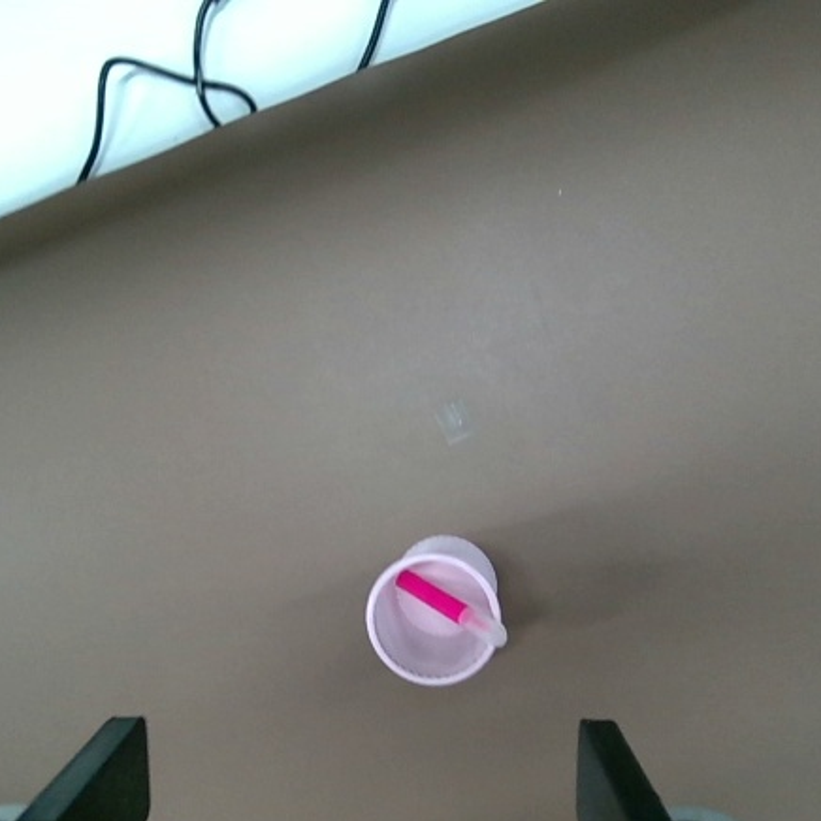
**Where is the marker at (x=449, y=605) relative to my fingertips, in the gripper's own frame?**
right by 1.4 in, then down by 2.8 in, then forward by 13.6 in

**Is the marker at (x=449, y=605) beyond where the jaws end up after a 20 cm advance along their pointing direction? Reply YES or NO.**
YES

